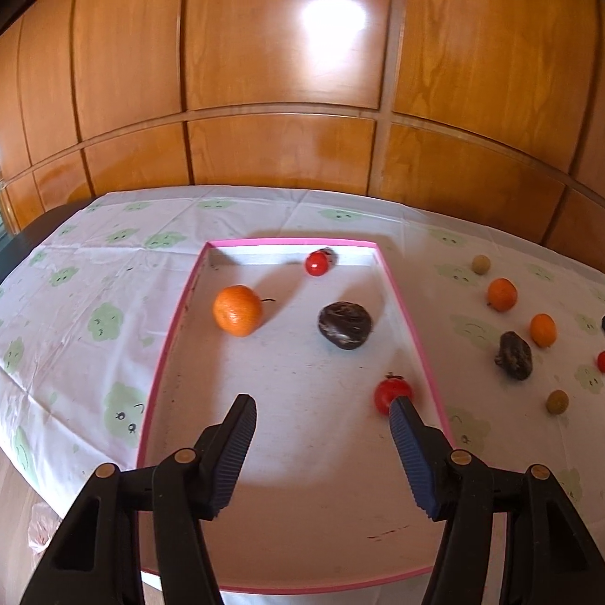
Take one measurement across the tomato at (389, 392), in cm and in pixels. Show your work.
Actual size ≈ 2.6 cm
Endpoints: (374, 403), (406, 382)
Size in pixels = √((406 − 374)² + (403 − 382)²) = 38 px
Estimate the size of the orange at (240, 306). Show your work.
Actual size ≈ 3.8 cm
Endpoints: (220, 327), (254, 293)
Size in pixels = √((254 − 220)² + (327 − 293)²) = 48 px
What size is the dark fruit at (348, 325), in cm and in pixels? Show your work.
Actual size ≈ 4.2 cm
Endpoints: (323, 308), (366, 338)
Size in pixels = √((366 − 323)² + (338 − 308)²) = 52 px
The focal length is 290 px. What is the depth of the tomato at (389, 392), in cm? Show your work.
Depth = focal length × actual size / size in pixels = 290 × 2.6 / 38 = 19.8 cm
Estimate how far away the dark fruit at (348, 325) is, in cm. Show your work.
Depth = focal length × actual size / size in pixels = 290 × 4.2 / 52 = 23.4 cm
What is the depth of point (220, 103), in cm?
38.7
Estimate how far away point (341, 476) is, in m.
0.162
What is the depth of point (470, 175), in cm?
41.1
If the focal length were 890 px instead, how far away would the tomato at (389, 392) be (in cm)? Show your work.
Depth = focal length × actual size / size in pixels = 890 × 2.6 / 38 = 60.9 cm
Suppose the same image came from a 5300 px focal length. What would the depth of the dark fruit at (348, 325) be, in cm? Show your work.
Depth = focal length × actual size / size in pixels = 5300 × 4.2 / 52 = 428.1 cm
